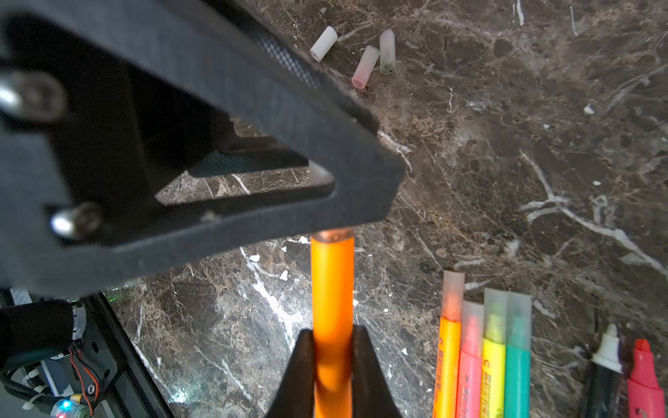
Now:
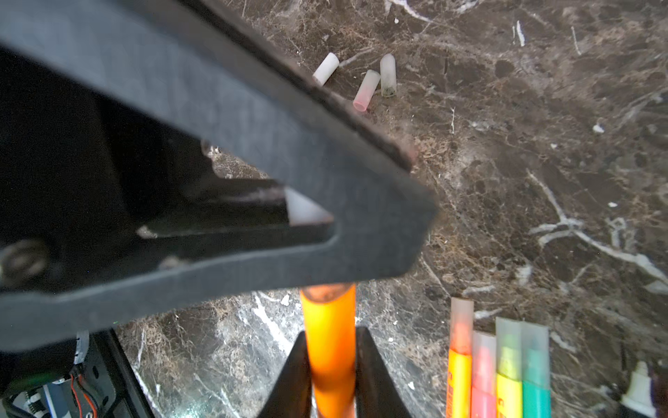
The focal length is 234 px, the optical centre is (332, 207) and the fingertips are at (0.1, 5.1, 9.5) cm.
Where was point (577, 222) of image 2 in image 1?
[564, 199]
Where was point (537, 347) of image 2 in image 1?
[521, 314]
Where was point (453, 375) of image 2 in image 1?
[443, 340]
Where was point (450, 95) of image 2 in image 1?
[448, 74]
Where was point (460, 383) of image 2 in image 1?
[450, 347]
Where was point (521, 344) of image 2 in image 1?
[507, 311]
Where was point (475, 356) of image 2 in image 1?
[465, 323]
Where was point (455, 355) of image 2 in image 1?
[446, 322]
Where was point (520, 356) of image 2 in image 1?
[505, 322]
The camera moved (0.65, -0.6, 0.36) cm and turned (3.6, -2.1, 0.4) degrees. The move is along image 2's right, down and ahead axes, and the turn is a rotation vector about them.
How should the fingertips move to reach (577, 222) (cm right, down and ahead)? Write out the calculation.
Same point in image 1: (564, 199)
Lens distortion: small, but non-square pixels can throw off triangulation
Estimated depth ≈ 17.6 cm
Right of the camera = (x − centre x) × depth ÷ focal length = (577 − 332) × 17.6 ÷ 234 = 18.4 cm
Down from the camera = (y − centre y) × depth ÷ focal length = (222 − 207) × 17.6 ÷ 234 = 1.1 cm
From the fingertips = (right, down, depth) − fingertips = (18.4, 1.1, 17.6) − (0.1, 5.1, 9.5) = (18.3, -4.0, 8.1) cm
Between the fingers? no
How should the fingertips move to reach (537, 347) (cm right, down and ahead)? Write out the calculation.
Same point in image 1: (521, 314)
Lens distortion: small, but non-square pixels can throw off triangulation
Estimated depth ≈ 15.9 cm
Right of the camera ≈ 14.0 cm
Down from the camera ≈ 8.9 cm
From the fingertips = (right, down, depth) − fingertips = (14.0, 8.9, 15.9) − (0.1, 5.1, 9.5) = (13.9, 3.8, 6.4) cm
Between the fingers? no
